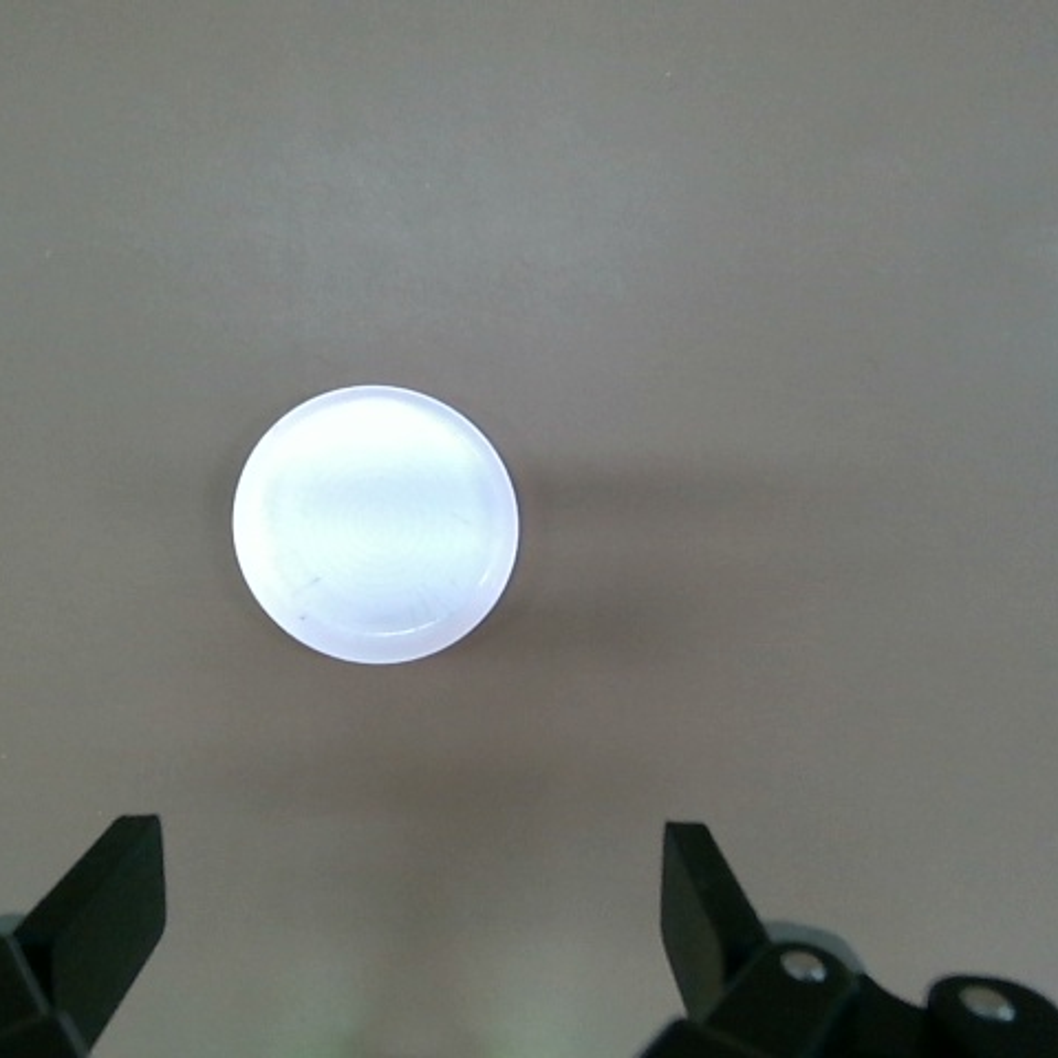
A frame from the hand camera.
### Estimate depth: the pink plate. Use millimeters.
566 millimetres

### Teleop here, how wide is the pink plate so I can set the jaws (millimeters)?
185 millimetres

